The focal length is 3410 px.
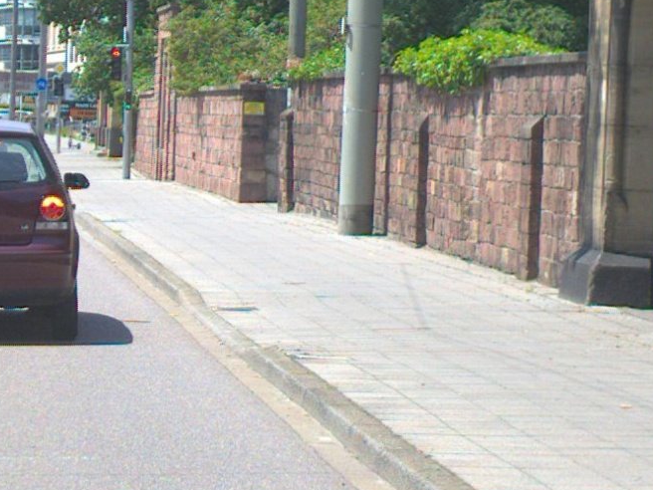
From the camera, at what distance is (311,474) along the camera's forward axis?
14.3 metres

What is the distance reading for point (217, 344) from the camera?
22000 mm

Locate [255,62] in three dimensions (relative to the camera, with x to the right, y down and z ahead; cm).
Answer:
(-133, -341, 6409)

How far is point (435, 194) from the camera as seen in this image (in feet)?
126

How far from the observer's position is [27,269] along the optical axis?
21.5 meters

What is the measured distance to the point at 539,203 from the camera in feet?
102

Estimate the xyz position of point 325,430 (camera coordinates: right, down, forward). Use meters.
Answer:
(-0.01, 0.87, 16.21)

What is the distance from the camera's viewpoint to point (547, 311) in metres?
24.8

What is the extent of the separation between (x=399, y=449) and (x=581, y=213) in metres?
14.1

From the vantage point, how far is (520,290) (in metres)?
27.0

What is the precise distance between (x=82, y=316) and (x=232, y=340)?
7.96ft

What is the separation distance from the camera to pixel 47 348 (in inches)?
848

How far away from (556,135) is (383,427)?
14.2 m

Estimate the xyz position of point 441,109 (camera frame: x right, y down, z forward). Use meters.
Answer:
(1.27, -1.50, 38.03)

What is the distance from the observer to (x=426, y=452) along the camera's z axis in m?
14.3
